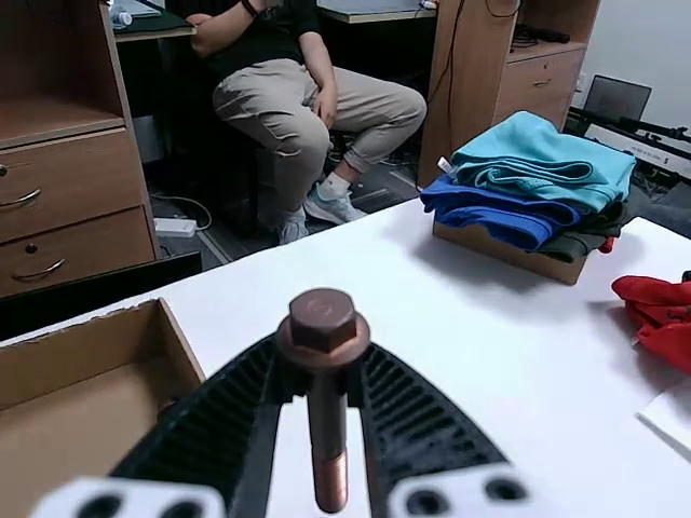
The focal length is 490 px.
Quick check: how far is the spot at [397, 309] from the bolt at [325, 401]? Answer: 313mm
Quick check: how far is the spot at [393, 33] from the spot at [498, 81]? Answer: 591mm
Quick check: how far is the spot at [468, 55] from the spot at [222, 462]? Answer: 1832mm
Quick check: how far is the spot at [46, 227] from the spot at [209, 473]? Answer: 1145mm
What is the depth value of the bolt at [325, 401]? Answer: 122mm
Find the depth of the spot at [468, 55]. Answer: 1700mm
